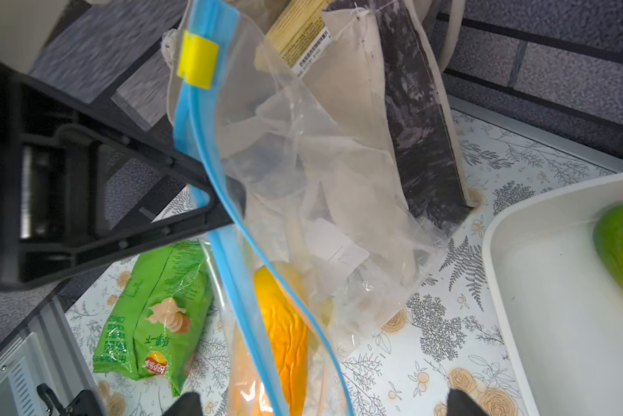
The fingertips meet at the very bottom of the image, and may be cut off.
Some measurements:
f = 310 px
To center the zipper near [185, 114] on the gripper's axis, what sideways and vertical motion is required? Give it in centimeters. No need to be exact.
left 6, up 7
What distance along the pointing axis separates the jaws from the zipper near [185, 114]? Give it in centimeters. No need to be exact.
7
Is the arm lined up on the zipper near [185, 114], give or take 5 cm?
Nope.
